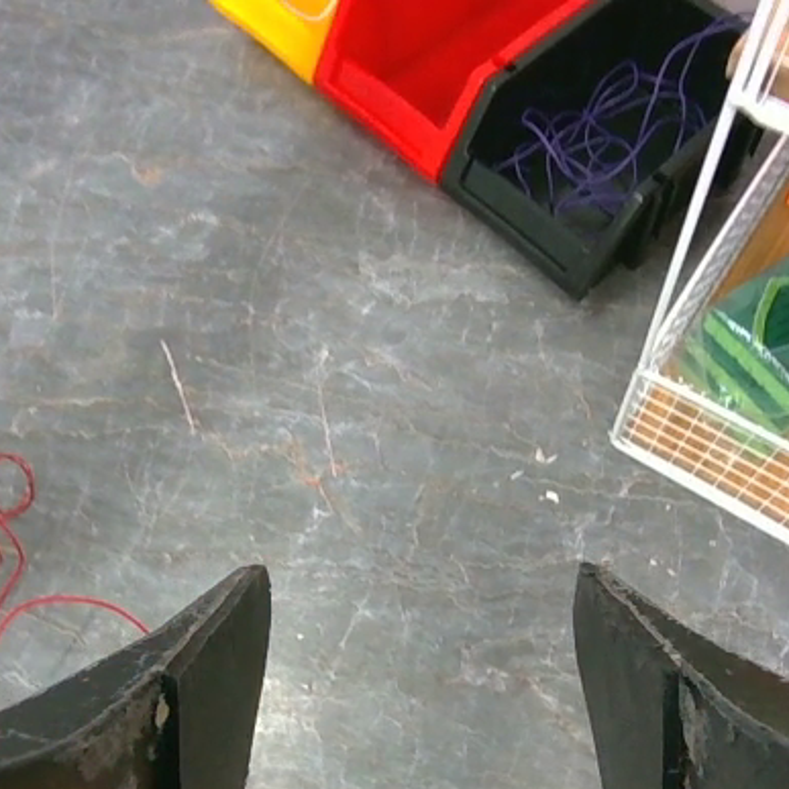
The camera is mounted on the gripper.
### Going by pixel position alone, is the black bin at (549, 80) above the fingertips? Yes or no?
yes

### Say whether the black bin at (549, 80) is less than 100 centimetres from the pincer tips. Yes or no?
yes

